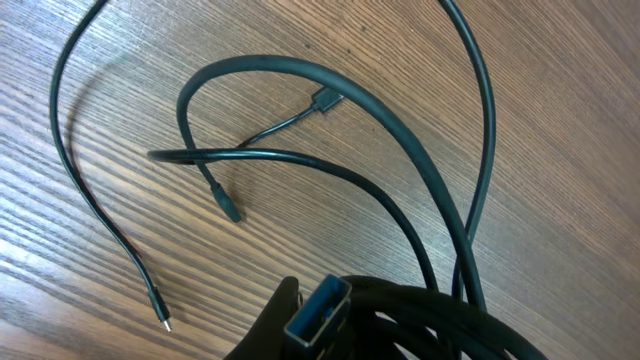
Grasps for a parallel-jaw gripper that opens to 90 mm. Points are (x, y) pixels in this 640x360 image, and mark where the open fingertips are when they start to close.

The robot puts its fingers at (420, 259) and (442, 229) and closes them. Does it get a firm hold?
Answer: No

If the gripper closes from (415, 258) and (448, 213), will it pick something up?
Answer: No

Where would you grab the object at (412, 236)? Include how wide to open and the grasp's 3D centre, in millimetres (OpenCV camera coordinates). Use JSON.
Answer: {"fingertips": [[364, 210], [390, 179]], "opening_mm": 31, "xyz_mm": [42, 11, 245]}

